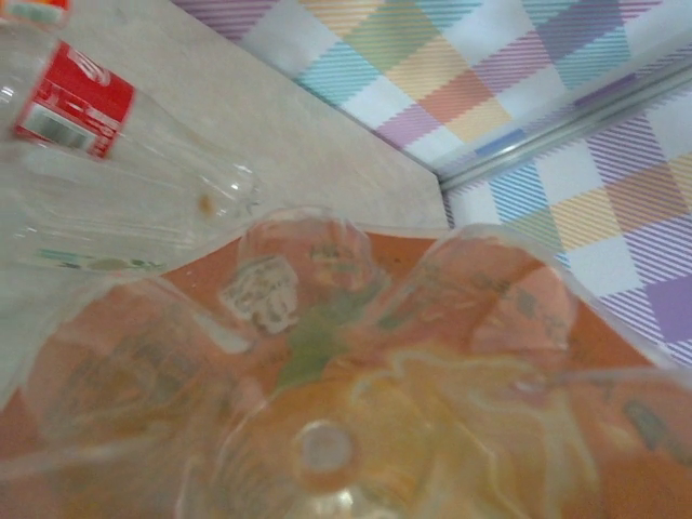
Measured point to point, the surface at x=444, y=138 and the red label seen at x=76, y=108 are 0.61 m apart.
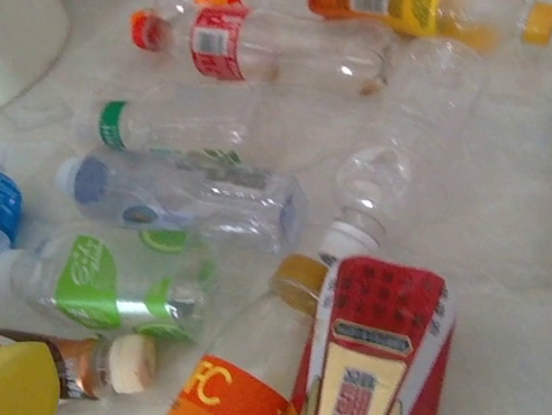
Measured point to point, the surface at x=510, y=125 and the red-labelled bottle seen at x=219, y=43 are 0.23 m apart.
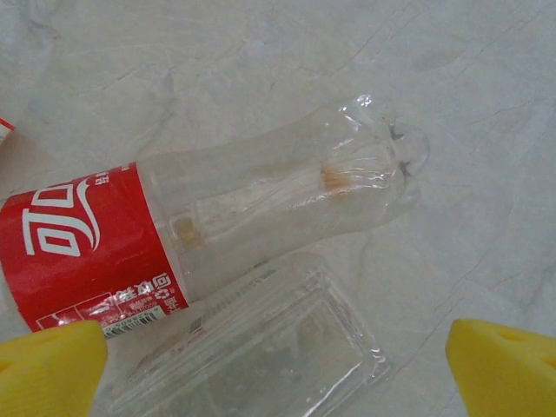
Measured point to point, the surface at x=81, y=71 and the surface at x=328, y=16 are 0.15 m apart.
